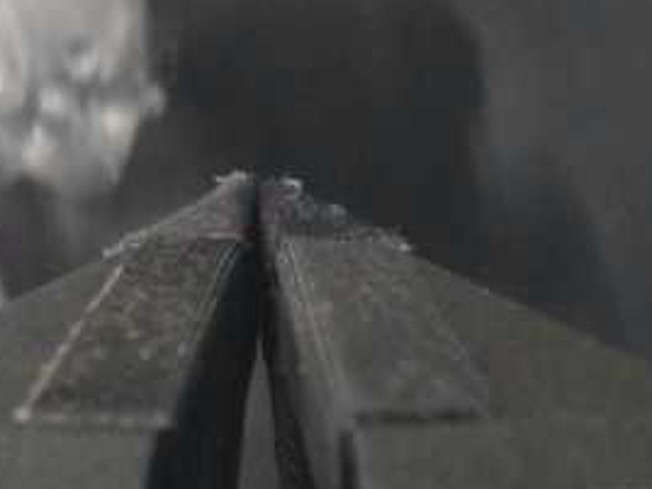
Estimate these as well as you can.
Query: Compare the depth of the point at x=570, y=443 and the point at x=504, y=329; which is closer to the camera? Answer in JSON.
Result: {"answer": "point at x=570, y=443"}
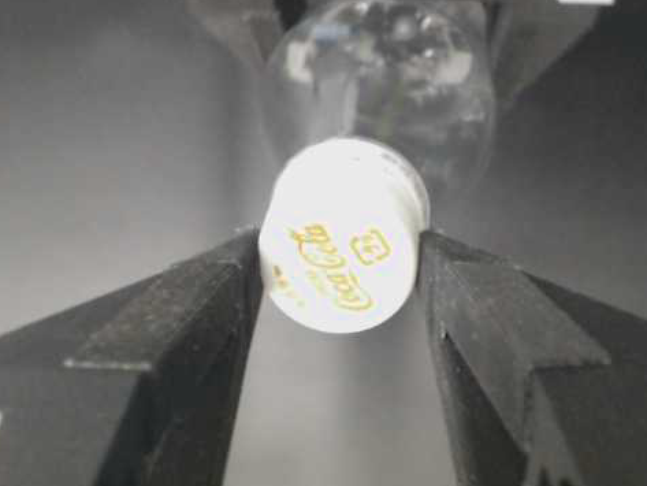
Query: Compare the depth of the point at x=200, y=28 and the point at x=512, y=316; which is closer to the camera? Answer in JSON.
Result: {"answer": "point at x=512, y=316"}
